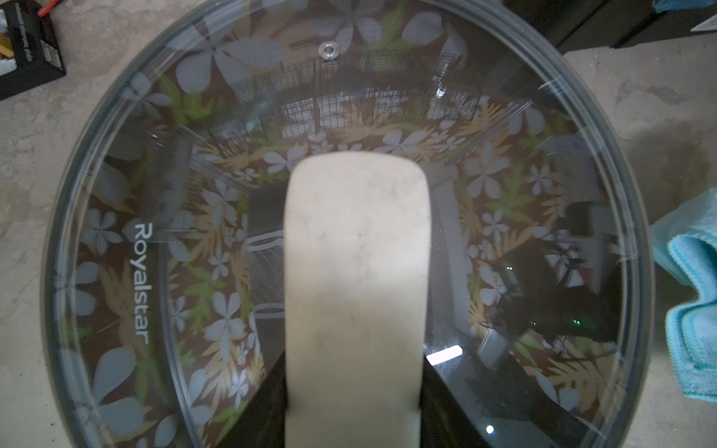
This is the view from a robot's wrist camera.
Query: From where the camera stands, is the spot at pixel 92,130 or the spot at pixel 620,114 closer?
Result: The spot at pixel 92,130
Query: the depth at the spot at pixel 292,286 (centimeters)? Roughly is fine.
Result: 7 cm
Query: What's the distance between the spot at pixel 641,413 and the spot at pixel 292,286 (centimeters)? Roughly is fine.
Result: 33 cm
Query: What is the Euclidean distance between the spot at pixel 620,114 and the spot at pixel 601,42 (centimeters)? Roughly is fine.
Result: 6 cm
